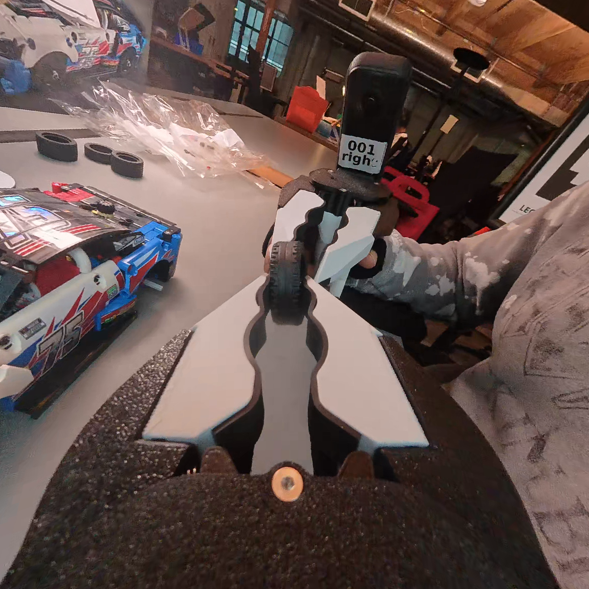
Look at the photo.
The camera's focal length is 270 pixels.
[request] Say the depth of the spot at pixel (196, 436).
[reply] The picture puts the spot at pixel (196, 436) at a depth of 61 mm.
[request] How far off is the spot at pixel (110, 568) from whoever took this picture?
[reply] Relative to the camera, the spot at pixel (110, 568) sits at a depth of 39 mm.
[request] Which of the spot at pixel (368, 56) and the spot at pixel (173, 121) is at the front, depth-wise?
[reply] Comparing the spot at pixel (368, 56) with the spot at pixel (173, 121), the nearer to the camera is the spot at pixel (368, 56).
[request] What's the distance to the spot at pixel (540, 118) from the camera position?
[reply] Judging by eye, the spot at pixel (540, 118) is 5198 mm from the camera.
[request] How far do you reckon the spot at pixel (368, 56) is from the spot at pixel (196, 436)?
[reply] The direct distance between the spot at pixel (368, 56) and the spot at pixel (196, 436) works out to 256 mm.
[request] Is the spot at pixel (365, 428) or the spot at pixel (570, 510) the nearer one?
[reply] Of the spot at pixel (570, 510) and the spot at pixel (365, 428), the one nearer the lens is the spot at pixel (365, 428).
